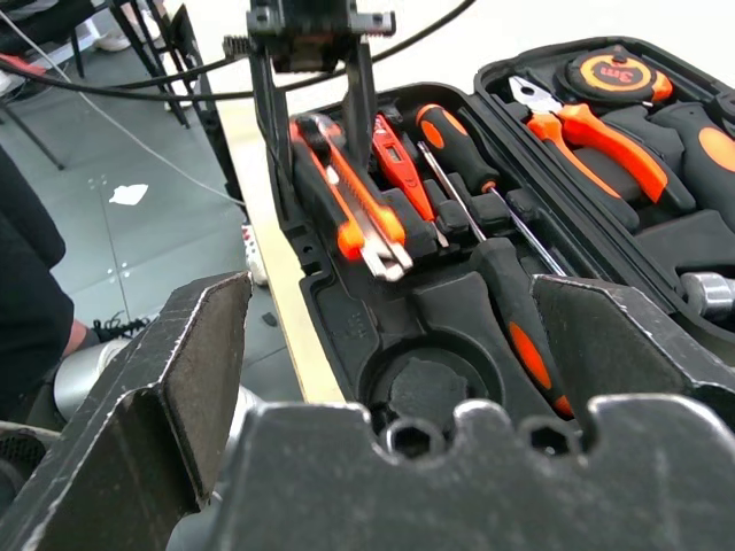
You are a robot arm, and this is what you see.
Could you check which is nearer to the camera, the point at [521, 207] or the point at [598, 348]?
the point at [598, 348]
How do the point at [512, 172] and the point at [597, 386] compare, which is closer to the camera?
the point at [597, 386]
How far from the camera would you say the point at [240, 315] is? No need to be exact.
10 centimeters
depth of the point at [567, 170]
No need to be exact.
25 centimeters
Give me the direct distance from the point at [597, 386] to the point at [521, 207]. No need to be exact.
18 centimeters
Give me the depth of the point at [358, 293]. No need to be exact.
23 centimeters
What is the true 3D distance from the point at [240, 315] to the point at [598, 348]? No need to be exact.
7 centimeters
